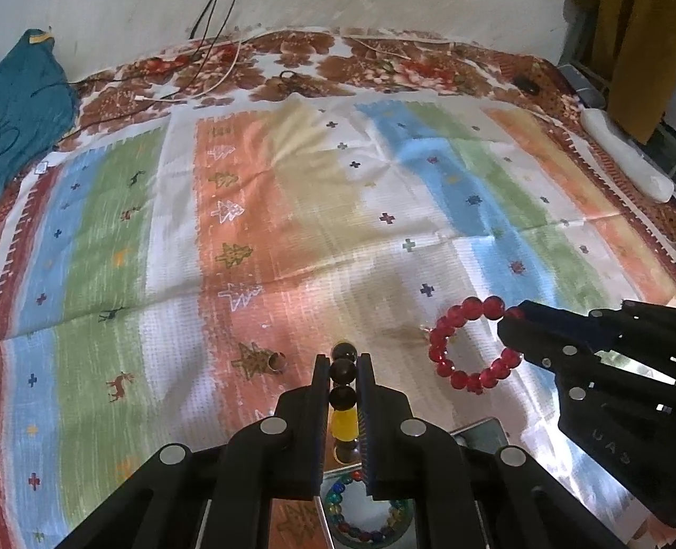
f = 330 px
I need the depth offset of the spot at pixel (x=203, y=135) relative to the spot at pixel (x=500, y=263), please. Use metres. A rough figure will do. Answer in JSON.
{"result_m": 0.11}
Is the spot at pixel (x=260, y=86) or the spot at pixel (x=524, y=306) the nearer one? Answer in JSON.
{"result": "spot at pixel (x=524, y=306)"}
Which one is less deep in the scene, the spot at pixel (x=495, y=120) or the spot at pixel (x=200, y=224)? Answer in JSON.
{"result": "spot at pixel (x=200, y=224)"}
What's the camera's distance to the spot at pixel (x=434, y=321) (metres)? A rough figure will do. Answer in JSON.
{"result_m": 0.32}
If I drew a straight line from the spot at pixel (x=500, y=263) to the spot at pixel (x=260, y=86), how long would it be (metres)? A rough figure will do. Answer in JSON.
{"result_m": 0.60}
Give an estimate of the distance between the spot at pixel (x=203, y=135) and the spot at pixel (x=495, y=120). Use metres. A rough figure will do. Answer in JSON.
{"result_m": 0.64}
